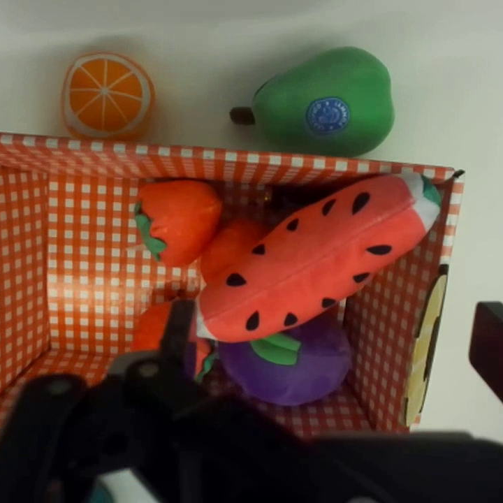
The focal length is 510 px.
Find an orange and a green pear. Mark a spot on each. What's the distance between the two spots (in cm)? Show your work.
Orange: at (106, 96), depth: about 29.2 cm
Green pear: at (335, 105), depth: about 27.5 cm
Difference in the image plane: about 12.7 cm
Depth difference = 29.2 - 27.5 = 1.7 cm
Distance = sqrt(difference in the image plane^2 + depth difference^2) = sqrt(12.7^2 + 1.7^2) = 12.8 cm
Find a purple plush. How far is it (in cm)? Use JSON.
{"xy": [290, 363], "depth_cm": 29.8}
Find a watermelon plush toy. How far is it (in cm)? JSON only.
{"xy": [314, 258], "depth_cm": 24.7}
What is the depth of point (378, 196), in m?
0.23
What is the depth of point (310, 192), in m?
0.33
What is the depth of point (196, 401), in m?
0.10
